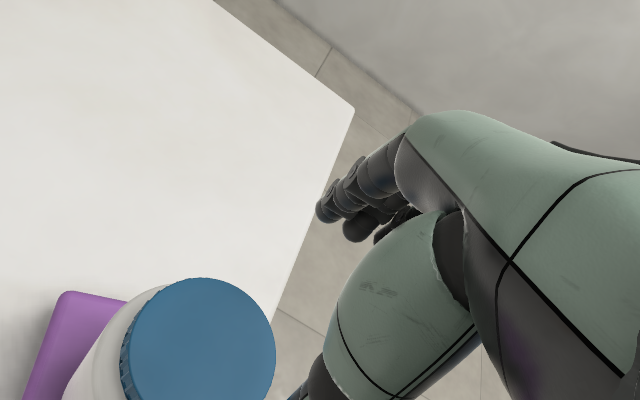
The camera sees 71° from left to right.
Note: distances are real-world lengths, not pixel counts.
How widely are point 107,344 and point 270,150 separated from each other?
498 mm

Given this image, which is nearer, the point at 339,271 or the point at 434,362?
the point at 434,362

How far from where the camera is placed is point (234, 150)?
687 mm

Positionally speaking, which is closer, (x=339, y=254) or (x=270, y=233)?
(x=270, y=233)

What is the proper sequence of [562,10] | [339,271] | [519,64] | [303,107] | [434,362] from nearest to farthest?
[434,362] → [303,107] → [339,271] → [562,10] → [519,64]

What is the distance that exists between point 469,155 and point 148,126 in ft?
1.966

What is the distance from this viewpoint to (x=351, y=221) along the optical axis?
0.220m

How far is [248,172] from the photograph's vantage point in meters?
0.680

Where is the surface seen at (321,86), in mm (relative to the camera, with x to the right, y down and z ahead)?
(3, -227, 899)

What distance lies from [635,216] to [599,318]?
0.050 ft

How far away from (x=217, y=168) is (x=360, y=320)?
583mm

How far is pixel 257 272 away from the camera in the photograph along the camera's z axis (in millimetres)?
600

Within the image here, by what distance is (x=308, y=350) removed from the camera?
148.1cm

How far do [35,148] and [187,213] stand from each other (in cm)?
18.7

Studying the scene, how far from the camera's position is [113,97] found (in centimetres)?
61.7

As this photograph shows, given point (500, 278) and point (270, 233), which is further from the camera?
point (270, 233)

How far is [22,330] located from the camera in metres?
0.427

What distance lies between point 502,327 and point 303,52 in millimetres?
2421

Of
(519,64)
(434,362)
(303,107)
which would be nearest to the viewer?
(434,362)

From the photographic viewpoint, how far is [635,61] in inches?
85.36

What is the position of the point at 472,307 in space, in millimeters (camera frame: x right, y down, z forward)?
(27, 19, 79)

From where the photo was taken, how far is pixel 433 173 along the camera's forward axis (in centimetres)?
10.6

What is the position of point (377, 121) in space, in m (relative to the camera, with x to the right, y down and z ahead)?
(0.307, -0.419, 2.404)
